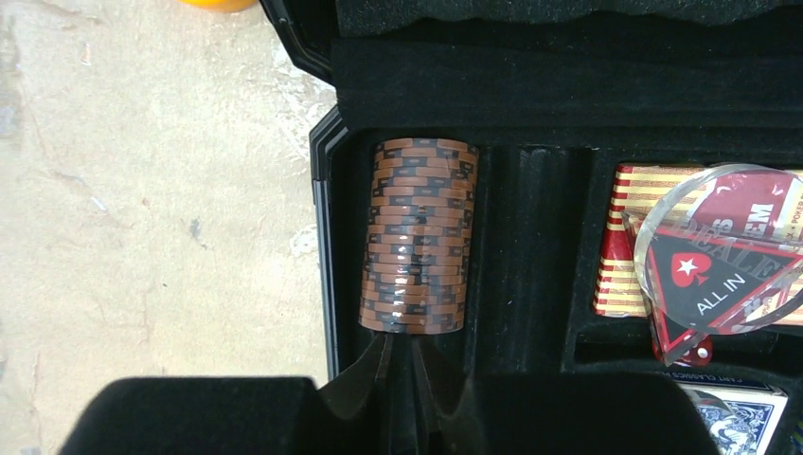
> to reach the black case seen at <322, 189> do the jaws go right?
No
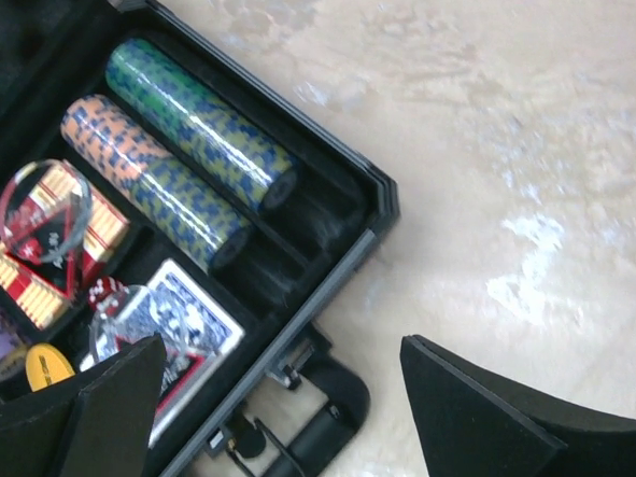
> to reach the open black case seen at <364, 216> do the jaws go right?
Yes
